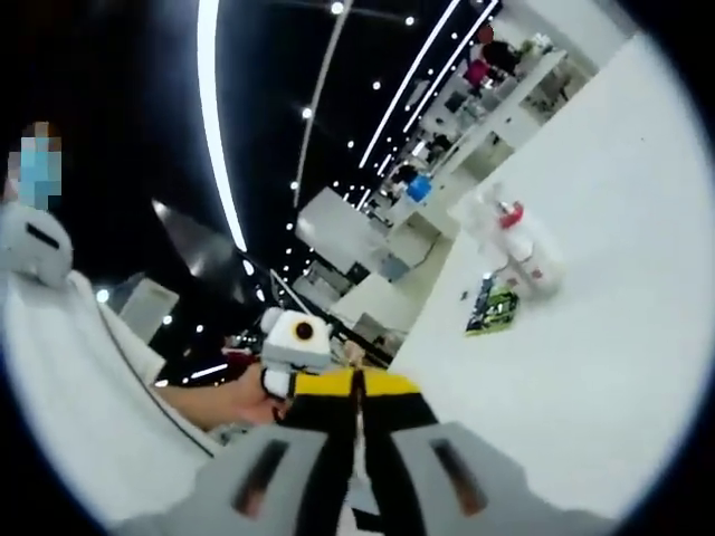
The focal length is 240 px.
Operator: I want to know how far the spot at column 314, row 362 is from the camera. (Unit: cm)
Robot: 24.6 cm, roughly.
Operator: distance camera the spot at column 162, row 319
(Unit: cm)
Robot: Estimated at 218.9 cm.
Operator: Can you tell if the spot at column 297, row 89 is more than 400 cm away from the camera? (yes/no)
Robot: No.
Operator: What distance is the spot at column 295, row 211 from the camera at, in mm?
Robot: Close to 4844 mm.
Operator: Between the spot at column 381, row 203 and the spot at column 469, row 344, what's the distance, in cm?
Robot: Close to 474.9 cm.
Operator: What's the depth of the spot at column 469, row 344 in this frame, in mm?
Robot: Approximately 358 mm.
